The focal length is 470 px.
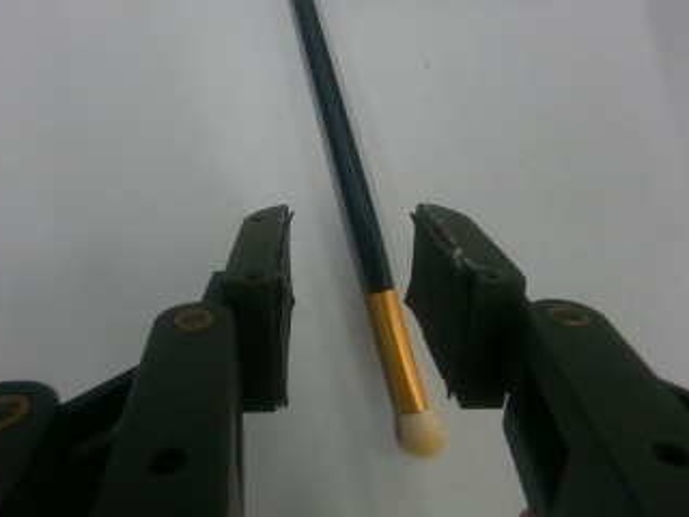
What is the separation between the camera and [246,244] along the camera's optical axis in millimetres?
89

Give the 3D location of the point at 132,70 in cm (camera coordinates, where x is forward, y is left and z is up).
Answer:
(13.1, 6.1, 5.4)

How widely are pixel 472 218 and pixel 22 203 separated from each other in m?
0.130

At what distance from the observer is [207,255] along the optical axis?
133 mm

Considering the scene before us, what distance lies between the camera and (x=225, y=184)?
134 mm

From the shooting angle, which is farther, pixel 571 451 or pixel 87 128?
pixel 87 128

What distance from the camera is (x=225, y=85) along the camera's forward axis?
0.440 ft

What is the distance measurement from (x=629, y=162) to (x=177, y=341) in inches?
5.67

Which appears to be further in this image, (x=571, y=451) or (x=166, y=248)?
(x=166, y=248)

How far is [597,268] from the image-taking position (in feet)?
0.479

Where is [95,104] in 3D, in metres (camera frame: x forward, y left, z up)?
(0.130, 0.071, 0.044)

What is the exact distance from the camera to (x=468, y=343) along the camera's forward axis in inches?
3.19

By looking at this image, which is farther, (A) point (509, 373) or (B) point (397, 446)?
(B) point (397, 446)

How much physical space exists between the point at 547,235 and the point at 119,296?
0.127 meters

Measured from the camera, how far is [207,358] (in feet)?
0.210

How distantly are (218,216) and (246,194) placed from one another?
0.033ft

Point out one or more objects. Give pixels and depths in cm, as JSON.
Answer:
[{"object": "thin makeup brush", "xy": [360, 227], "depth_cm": 13.4}]

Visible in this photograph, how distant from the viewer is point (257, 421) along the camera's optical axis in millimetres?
133
